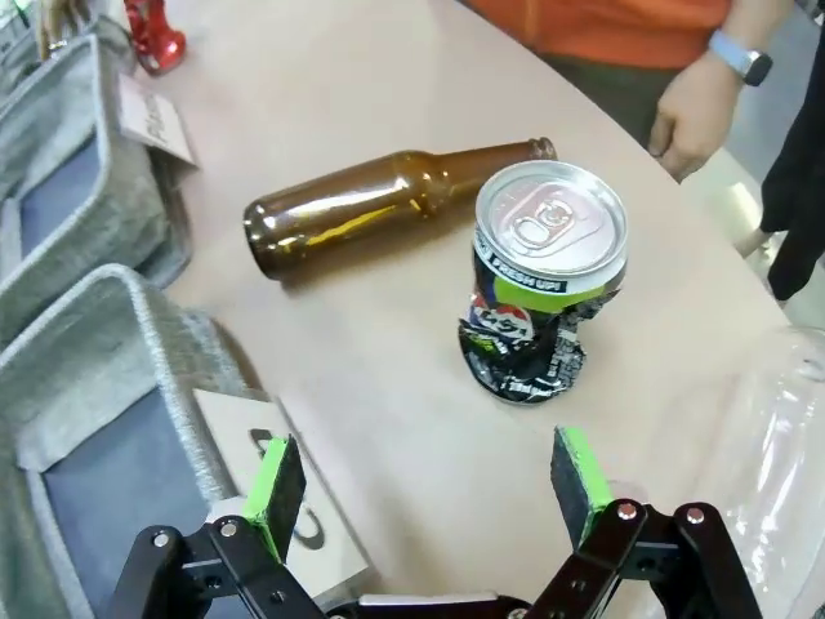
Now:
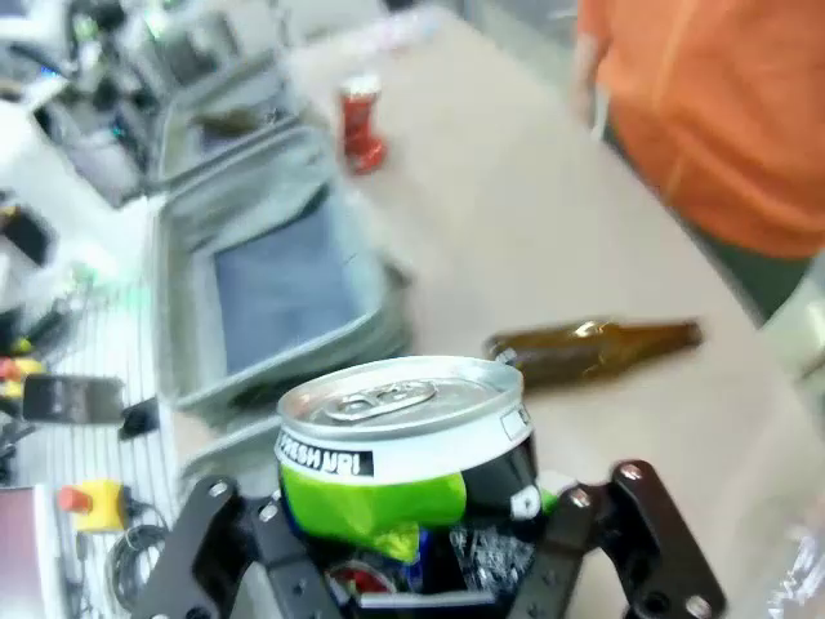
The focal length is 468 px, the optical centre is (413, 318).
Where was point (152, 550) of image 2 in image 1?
hidden
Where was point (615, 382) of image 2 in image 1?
[447, 239]
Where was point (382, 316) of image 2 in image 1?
[111, 197]
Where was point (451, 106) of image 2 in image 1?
out of view
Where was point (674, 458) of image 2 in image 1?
hidden
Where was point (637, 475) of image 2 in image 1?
on the gripper
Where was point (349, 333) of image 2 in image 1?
[74, 227]
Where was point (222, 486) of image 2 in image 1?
on the gripper
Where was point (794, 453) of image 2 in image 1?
[734, 312]
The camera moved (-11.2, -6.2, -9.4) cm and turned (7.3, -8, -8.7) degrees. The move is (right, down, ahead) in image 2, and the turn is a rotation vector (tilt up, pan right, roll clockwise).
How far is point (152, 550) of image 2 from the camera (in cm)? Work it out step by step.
Match in image 1: hidden, so can't triangulate
Depth ≈ 50.6 cm
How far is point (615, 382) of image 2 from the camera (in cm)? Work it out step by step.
Match in image 1: (447, 239)
Lens distortion: too large to triangulate
Depth ≈ 38.6 cm
